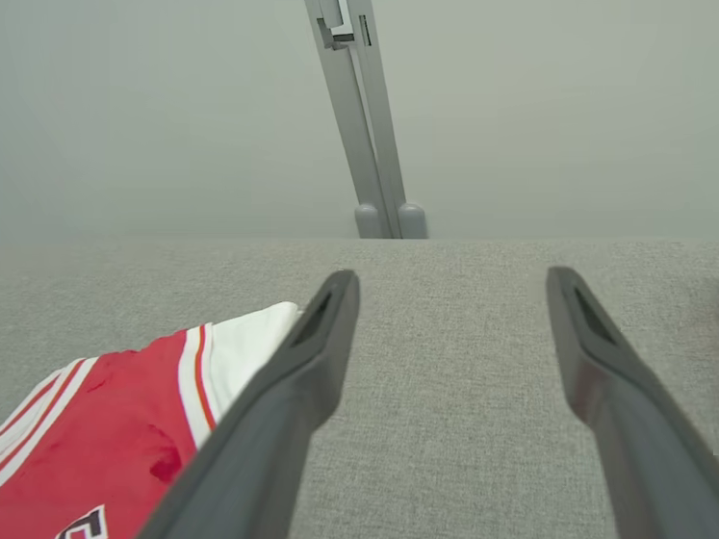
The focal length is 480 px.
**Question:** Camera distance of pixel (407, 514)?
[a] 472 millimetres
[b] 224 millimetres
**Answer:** [b] 224 millimetres

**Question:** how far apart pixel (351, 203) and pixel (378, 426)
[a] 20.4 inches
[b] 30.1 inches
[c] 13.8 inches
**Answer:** [a] 20.4 inches

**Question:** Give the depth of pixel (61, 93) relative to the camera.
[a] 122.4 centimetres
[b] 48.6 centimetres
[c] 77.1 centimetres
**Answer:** [c] 77.1 centimetres

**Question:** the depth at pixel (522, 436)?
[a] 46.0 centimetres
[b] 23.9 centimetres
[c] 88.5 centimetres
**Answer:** [b] 23.9 centimetres

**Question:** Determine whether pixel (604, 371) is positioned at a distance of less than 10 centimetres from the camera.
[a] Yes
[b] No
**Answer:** [a] Yes

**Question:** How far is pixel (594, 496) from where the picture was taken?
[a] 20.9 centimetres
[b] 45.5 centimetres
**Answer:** [a] 20.9 centimetres

